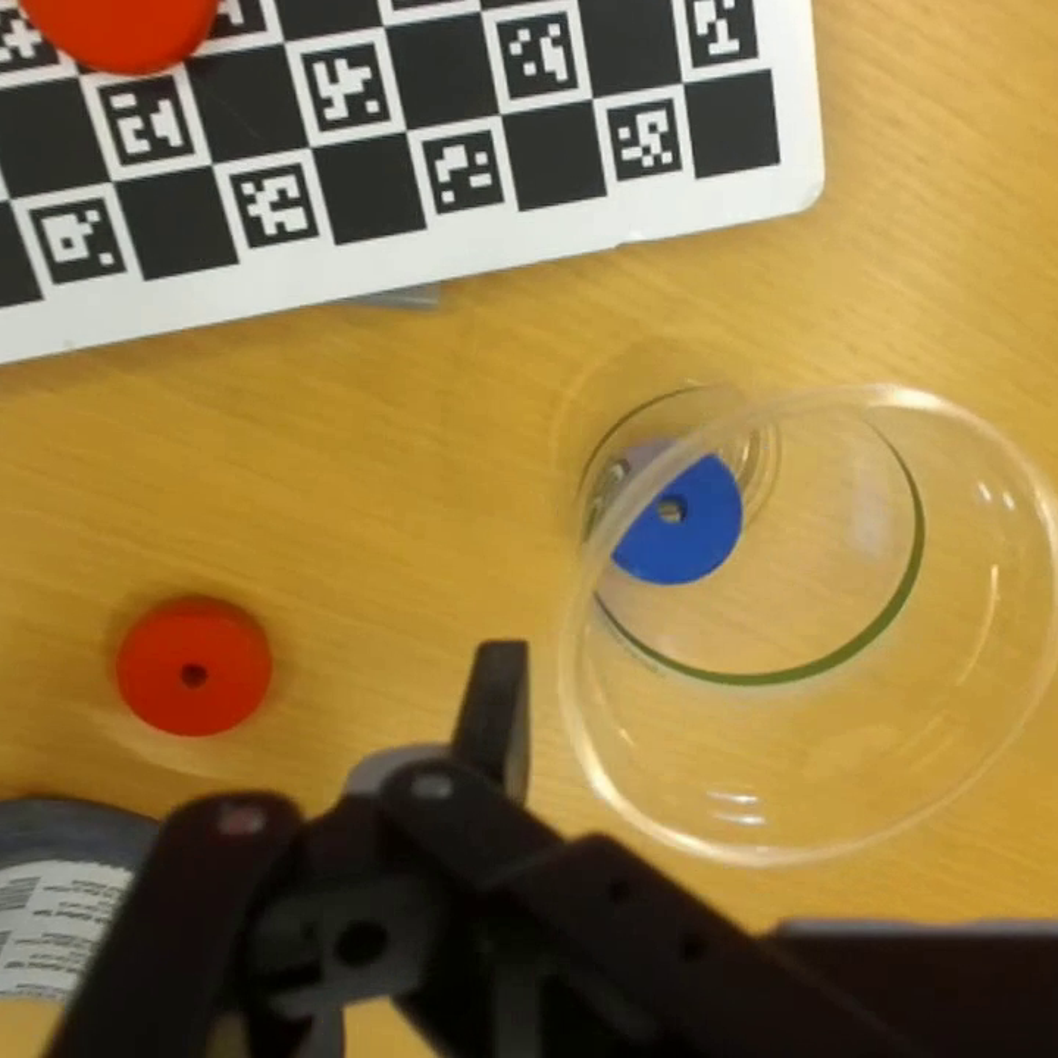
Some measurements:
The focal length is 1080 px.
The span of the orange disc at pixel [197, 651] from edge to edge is 3.7 cm.
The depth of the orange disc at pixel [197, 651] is 27.1 cm.
